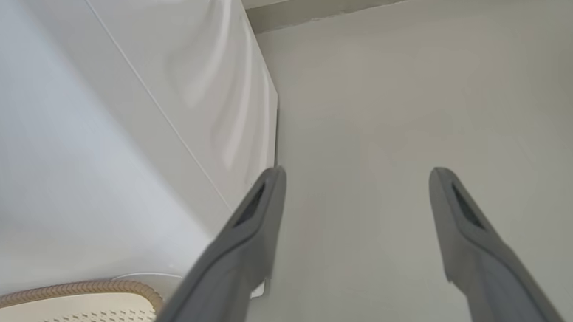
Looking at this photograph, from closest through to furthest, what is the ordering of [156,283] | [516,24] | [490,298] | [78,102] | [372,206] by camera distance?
1. [490,298]
2. [78,102]
3. [156,283]
4. [372,206]
5. [516,24]

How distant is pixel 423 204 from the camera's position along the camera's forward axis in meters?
0.535

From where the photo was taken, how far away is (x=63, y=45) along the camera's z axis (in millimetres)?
240

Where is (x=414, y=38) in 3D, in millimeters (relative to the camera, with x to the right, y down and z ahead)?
(316, -306, 855)

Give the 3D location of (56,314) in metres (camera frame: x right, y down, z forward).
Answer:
(-0.266, 0.179, 0.467)

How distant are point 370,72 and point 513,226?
474 mm

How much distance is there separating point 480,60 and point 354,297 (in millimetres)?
574

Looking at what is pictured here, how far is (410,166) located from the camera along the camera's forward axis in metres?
0.593

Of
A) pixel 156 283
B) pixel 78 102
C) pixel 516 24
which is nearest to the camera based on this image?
pixel 78 102

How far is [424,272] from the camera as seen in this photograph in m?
0.466

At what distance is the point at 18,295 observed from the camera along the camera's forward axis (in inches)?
18.06

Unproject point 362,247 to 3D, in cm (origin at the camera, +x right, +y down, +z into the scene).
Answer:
(11.1, 12.7, 52.4)

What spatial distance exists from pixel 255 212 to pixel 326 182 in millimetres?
537

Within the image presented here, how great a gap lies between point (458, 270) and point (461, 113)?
63.7 centimetres

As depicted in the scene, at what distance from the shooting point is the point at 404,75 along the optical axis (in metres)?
0.767

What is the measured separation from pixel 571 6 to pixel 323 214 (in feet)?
2.603

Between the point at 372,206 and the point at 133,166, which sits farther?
the point at 372,206

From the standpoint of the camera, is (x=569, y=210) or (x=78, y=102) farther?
(x=569, y=210)

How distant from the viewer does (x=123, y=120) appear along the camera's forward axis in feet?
0.937

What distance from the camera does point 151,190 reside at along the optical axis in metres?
0.331

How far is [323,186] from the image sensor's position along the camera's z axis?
2.045ft

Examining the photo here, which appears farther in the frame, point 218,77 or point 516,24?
point 516,24

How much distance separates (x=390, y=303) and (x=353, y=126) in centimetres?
35.3
